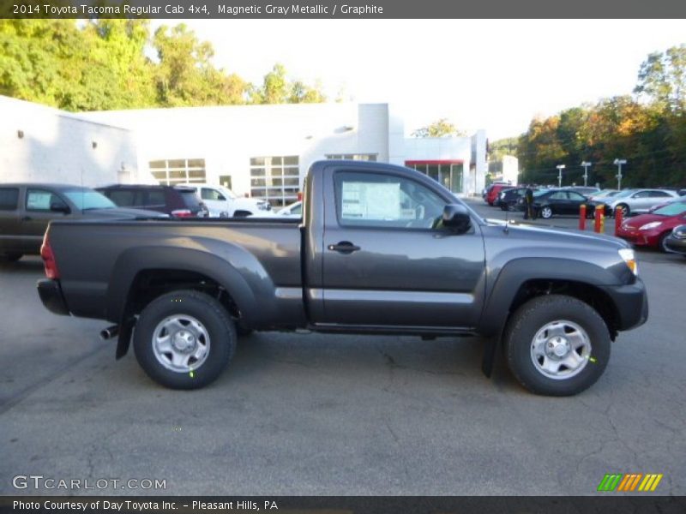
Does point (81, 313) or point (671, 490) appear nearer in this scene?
point (671, 490)

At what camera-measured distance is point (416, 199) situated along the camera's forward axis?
14.4 ft

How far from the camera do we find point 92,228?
4.39 metres

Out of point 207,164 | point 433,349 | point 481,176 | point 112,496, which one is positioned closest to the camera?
point 112,496

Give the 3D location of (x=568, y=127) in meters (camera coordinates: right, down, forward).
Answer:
(33.55, -19.37, 77.00)

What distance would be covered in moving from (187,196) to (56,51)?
28364 millimetres

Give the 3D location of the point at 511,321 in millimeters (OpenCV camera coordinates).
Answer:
(1407, 541, 4312)

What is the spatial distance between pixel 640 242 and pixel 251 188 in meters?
23.2

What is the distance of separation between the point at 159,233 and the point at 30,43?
33.8 meters

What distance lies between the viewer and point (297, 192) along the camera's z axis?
32.2 meters

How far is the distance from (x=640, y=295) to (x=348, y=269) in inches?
95.0

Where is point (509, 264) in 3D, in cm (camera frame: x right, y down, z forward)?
(134, 6, 414)

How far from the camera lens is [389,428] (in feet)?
12.3

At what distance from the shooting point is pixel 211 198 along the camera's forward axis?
1833 cm

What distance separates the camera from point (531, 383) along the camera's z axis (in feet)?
13.9

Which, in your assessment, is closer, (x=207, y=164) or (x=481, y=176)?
(x=207, y=164)

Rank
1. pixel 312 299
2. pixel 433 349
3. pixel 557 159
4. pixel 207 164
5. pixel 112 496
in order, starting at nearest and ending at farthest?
pixel 112 496 → pixel 312 299 → pixel 433 349 → pixel 207 164 → pixel 557 159

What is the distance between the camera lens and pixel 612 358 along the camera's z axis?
5.24 metres

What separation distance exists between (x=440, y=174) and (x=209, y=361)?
36182 millimetres

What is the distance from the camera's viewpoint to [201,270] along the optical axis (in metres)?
4.23

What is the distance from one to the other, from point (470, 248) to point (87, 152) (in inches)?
833

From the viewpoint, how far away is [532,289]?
4.44 m

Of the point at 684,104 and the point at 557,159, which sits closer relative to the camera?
the point at 684,104
